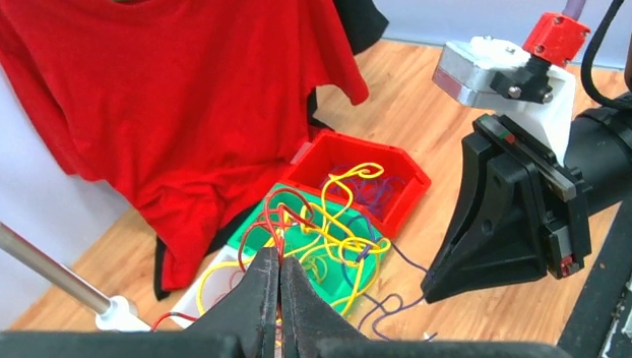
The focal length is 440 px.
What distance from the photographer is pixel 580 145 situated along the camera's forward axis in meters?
0.26

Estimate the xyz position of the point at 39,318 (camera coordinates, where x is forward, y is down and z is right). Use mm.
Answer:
(682, 233, -464)

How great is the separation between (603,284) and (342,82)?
43.3 cm

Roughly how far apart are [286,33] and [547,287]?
0.46 m

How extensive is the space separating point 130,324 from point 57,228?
0.24 meters

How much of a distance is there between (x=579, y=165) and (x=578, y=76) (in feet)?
1.93

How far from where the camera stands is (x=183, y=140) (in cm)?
71.6

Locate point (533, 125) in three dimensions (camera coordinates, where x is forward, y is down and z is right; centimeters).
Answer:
(24.4, -2.8, 11.5)

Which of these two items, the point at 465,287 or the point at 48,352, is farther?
the point at 465,287

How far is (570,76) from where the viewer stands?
227 mm

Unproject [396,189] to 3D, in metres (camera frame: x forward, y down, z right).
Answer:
(0.671, 0.017, 0.120)

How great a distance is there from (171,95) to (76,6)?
167mm

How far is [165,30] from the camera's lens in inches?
23.66

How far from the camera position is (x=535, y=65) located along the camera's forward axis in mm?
217

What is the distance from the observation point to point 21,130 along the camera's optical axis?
627mm

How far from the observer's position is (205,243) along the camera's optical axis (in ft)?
2.22

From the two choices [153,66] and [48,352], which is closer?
[48,352]

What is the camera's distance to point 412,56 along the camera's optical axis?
904 mm

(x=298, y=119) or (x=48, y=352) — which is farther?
(x=298, y=119)

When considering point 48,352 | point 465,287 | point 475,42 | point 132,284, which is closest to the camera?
point 48,352

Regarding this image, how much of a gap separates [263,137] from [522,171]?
51.5 centimetres

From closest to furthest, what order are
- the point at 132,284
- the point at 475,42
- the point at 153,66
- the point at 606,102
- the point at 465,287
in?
the point at 475,42 < the point at 606,102 < the point at 465,287 < the point at 153,66 < the point at 132,284

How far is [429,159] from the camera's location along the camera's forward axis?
2.326 ft
